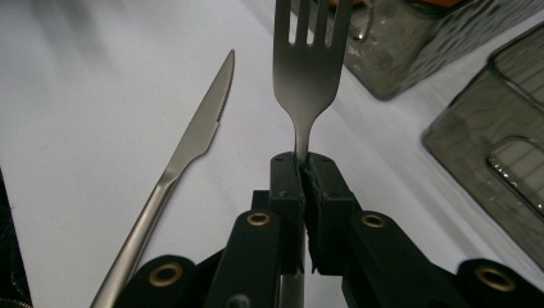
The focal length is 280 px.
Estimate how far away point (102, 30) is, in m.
0.254
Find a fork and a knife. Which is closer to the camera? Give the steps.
Fork: at (308, 62), depth ≈ 8.9 cm
Knife: at (195, 143), depth ≈ 19.9 cm
Comparison: 8.9 < 19.9
Answer: fork
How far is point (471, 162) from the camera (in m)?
0.164
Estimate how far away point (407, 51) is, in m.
0.165
